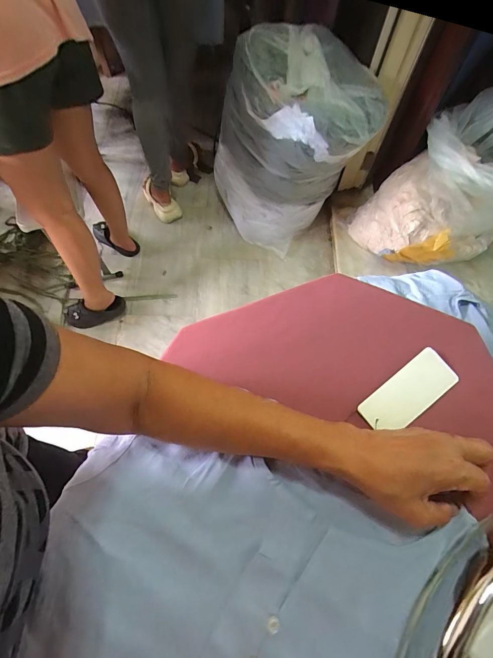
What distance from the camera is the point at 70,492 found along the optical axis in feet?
1.06

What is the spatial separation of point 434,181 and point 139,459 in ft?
4.22

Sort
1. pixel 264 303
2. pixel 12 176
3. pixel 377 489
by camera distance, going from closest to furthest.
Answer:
pixel 377 489
pixel 264 303
pixel 12 176

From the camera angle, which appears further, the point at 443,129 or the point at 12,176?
the point at 443,129

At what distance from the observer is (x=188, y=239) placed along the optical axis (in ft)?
4.90

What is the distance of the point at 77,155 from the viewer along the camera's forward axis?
3.518 ft

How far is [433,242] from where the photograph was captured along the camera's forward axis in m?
1.18

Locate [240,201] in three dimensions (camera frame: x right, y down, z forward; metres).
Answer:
(-0.024, -0.523, 1.341)

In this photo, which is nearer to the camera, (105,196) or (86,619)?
(86,619)

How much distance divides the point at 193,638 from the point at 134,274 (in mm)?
1299

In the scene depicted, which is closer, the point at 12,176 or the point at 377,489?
the point at 377,489

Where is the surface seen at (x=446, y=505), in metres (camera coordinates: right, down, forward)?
(0.180, 0.159, 0.295)

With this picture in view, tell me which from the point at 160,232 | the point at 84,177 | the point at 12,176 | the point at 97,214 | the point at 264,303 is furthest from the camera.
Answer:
the point at 160,232

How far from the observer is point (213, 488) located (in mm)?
324

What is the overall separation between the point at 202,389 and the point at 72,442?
466 mm

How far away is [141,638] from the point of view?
0.897 feet

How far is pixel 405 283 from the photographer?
2.352 feet

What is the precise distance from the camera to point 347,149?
1.11m

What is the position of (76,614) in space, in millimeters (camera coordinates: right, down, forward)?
(-147, 246, 282)

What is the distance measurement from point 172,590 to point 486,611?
0.25 meters

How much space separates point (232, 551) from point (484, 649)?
0.19 meters

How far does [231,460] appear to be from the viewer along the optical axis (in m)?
0.33

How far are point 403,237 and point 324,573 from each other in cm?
123.9
